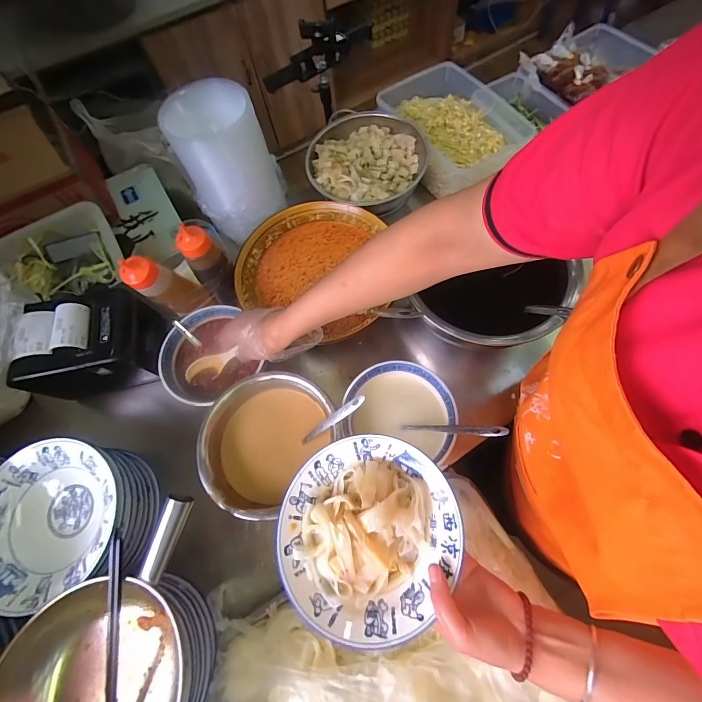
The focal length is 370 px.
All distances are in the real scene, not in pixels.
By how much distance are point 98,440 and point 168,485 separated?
0.621 ft

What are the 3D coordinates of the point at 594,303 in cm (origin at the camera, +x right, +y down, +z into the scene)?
(16.6, -3.3, 23.8)

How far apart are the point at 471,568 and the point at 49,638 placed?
1.599ft

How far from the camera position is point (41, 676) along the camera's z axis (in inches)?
16.76

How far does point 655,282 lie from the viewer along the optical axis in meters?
0.199

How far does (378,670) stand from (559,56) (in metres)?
1.211

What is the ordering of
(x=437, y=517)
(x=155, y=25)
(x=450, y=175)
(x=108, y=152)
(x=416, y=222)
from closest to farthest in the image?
(x=416, y=222) → (x=437, y=517) → (x=450, y=175) → (x=108, y=152) → (x=155, y=25)

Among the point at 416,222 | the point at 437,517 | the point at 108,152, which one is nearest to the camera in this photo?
the point at 416,222

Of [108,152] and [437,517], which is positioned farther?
[108,152]

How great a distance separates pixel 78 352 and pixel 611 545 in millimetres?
713

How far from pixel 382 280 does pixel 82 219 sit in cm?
92.7

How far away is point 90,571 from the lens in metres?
0.469

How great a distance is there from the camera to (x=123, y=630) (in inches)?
18.97

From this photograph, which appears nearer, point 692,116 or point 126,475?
point 692,116

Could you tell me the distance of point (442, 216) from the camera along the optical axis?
35.9cm

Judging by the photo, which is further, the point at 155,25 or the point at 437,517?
the point at 155,25

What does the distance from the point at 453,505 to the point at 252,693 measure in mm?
357

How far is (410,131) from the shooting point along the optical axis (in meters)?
0.739

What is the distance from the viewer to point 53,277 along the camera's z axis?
37.38 inches

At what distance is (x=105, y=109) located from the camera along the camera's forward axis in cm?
133.2

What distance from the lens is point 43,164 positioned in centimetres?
86.3

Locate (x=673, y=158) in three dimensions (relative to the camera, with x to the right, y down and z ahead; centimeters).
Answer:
(16.8, -10.0, 17.7)

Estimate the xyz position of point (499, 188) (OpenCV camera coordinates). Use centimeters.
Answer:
(12.5, -13.7, 29.5)
